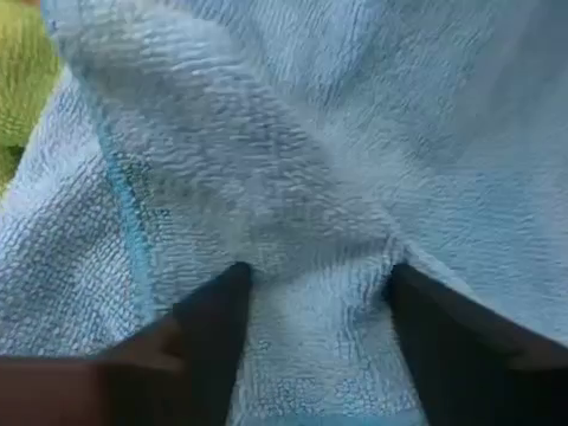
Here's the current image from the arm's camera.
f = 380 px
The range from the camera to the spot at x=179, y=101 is 9.1 centimetres.
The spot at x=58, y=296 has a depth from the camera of 9.5 centimetres.
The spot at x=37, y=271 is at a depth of 9.1 centimetres.
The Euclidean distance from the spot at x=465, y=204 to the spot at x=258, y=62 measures 7.3 centimetres.
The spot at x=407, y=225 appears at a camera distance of 11.3 centimetres.
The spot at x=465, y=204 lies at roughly 11.5 centimetres from the camera.
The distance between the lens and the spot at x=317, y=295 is 10.8 centimetres.
